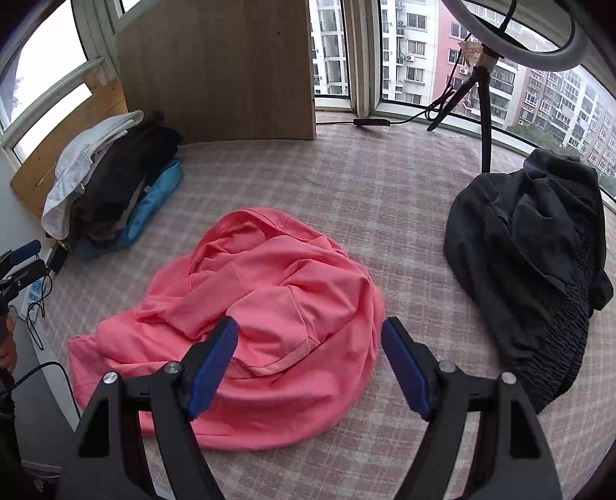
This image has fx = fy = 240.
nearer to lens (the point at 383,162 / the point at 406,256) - the point at 406,256
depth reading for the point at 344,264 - 20.5 centimetres
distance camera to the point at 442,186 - 29.9 centimetres
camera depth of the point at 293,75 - 31.3 centimetres
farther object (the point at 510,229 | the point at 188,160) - the point at 188,160
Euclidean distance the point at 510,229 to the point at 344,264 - 19.3 centimetres
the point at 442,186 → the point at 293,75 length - 30.0 centimetres
